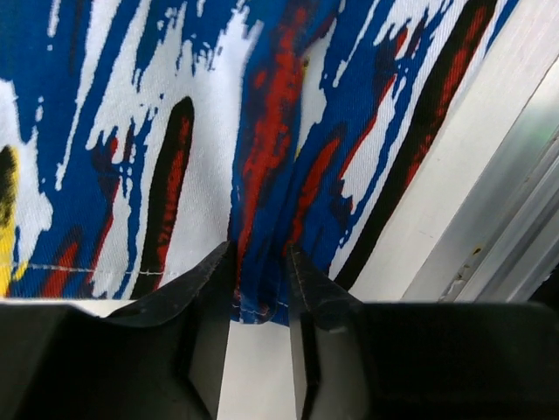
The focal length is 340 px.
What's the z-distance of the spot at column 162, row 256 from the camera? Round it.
0.15 meters
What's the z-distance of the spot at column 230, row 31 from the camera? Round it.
0.12 meters
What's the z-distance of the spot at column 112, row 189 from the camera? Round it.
0.14 meters
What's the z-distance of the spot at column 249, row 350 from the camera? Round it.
0.20 meters
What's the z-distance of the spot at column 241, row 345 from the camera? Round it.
0.20 meters
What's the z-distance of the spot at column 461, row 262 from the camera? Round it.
0.17 meters
